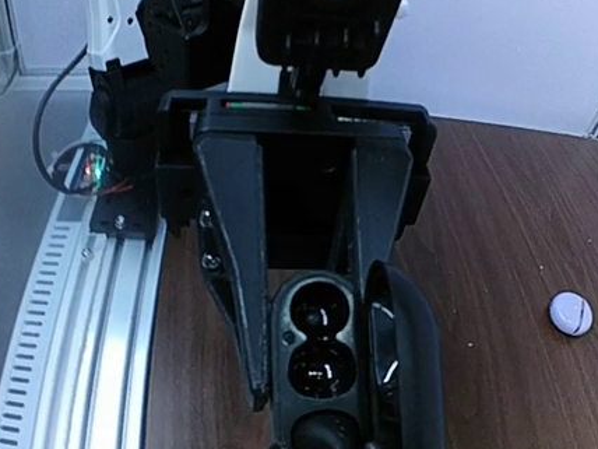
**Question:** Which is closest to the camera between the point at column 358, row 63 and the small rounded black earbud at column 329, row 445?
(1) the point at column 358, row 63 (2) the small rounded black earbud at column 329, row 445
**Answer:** (2) the small rounded black earbud at column 329, row 445

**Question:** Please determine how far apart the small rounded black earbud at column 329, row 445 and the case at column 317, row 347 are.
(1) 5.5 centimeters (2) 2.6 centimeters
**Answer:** (2) 2.6 centimeters

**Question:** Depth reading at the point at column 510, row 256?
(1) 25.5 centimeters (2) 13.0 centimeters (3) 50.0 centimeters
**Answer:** (3) 50.0 centimeters

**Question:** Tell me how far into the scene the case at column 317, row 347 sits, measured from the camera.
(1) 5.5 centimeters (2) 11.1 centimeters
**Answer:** (2) 11.1 centimeters

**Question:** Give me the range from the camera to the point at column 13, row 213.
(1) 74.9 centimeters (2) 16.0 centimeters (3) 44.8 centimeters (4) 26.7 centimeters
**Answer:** (3) 44.8 centimeters

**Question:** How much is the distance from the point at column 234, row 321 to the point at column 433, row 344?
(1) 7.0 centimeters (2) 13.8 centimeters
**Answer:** (1) 7.0 centimeters

